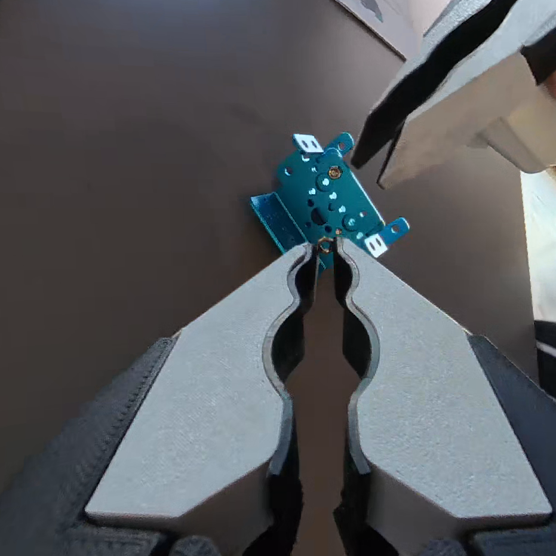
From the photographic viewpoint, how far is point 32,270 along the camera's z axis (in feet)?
0.501

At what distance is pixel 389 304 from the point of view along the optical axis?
0.336ft

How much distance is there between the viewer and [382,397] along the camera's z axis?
8.0 cm

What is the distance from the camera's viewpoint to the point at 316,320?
214 millimetres

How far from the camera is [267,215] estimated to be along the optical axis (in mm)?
207

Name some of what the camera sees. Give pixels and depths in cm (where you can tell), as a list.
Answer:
- dark brown table [65, 150]: 17.2 cm
- small brass fastener [323, 245]
- blue perforated metal bracket [318, 197]: 21.1 cm
